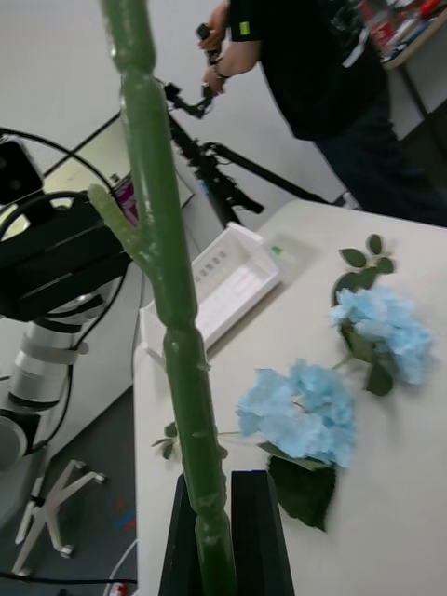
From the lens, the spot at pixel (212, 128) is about 225.5 cm away.
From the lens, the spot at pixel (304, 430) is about 44.5 cm away.
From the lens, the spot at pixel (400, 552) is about 34.4 cm away.
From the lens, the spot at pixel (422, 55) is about 227.9 cm away.
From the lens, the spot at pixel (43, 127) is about 203.4 cm away.
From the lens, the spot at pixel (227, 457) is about 58.5 cm away.
